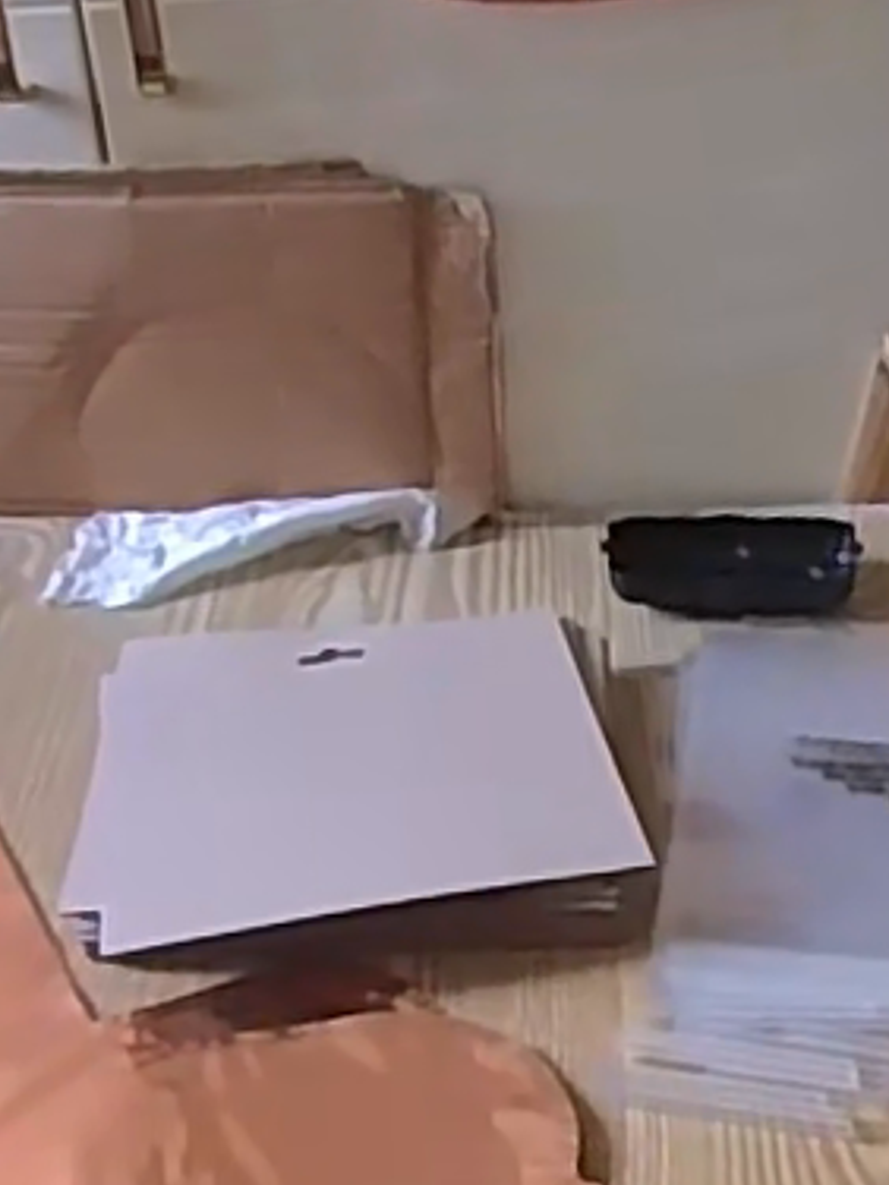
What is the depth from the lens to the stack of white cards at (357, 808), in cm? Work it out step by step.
Edges: (60, 901), (639, 811)
True size across the view ≈ 22.0 cm
Apparent size = √((639 − 60)² + (901 − 811)²) = 586 px
Focal length ≈ 1800 px
Distance = focal length × true size ÷ apparent size = 1800 × 22.0 ÷ 586 = 67.6 cm
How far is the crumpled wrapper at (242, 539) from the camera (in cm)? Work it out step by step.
Edges: (48, 577), (441, 510)
True size across the view ≈ 18.8 cm
Apparent size = √((441 − 48)² + (577 − 510)²) = 399 px
Distance = focal length × true size ÷ apparent size = 1800 × 18.8 ÷ 399 = 84.8 cm
